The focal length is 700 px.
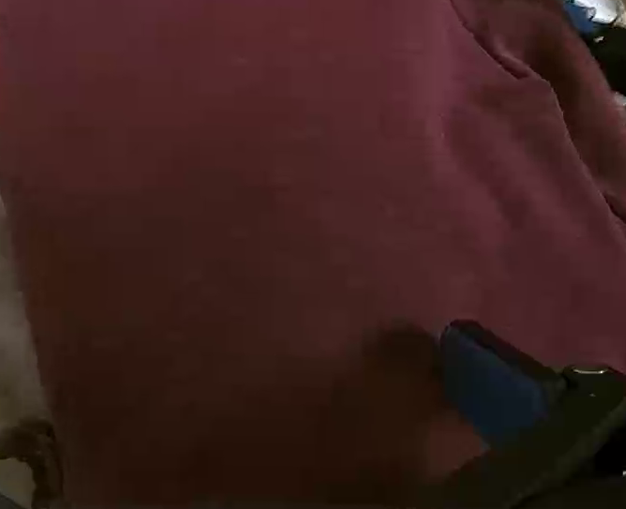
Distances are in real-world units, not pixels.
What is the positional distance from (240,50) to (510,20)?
0.091 m

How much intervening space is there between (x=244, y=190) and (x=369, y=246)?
35 mm

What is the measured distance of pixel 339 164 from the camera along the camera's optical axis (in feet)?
0.595

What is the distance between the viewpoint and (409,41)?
19.9 centimetres

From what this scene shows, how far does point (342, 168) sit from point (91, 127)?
0.068 meters

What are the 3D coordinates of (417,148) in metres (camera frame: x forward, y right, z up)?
(0.186, 0.028, 0.028)

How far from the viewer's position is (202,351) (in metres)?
0.163

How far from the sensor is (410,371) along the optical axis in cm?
16.5

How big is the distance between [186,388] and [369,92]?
0.093 meters

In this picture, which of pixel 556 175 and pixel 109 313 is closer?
pixel 109 313

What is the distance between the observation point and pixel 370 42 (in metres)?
0.197

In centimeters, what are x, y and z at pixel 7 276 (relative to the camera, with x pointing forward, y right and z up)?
(18.3, -8.5, -0.8)

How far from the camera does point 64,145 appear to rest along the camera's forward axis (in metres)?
0.177

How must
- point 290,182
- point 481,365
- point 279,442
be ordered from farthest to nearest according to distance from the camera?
point 290,182
point 279,442
point 481,365

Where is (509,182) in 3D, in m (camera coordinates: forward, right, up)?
(0.188, 0.054, 0.019)

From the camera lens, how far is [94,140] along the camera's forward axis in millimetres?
179

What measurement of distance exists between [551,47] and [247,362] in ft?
0.453

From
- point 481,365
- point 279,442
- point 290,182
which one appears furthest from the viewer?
point 290,182

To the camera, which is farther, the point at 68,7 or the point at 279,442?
the point at 68,7

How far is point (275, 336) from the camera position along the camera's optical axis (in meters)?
0.165

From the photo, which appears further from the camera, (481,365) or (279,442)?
(279,442)

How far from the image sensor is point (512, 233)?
18.3cm

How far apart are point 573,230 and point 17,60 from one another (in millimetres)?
164
